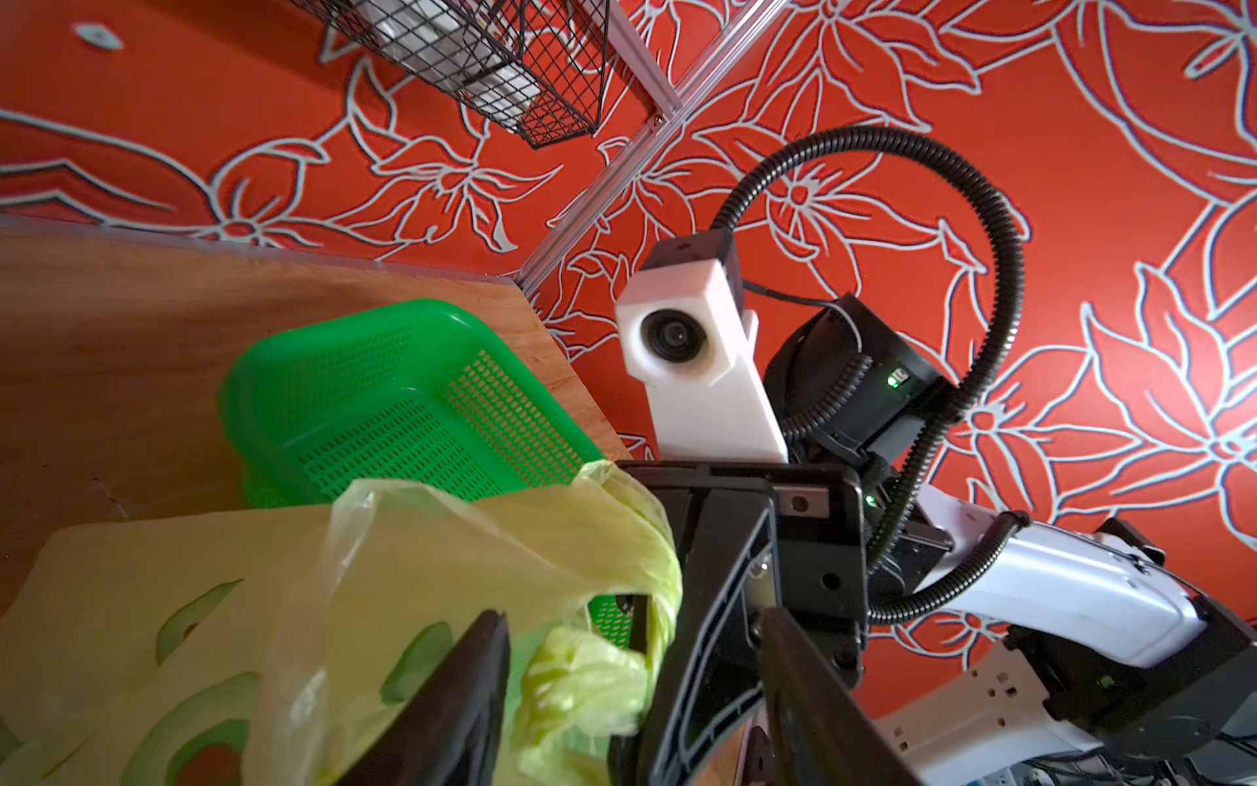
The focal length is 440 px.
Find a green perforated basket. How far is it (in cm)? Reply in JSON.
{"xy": [382, 408], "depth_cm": 43.0}
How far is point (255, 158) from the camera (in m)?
0.39
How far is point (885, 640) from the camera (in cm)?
69.4
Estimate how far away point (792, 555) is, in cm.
15.4
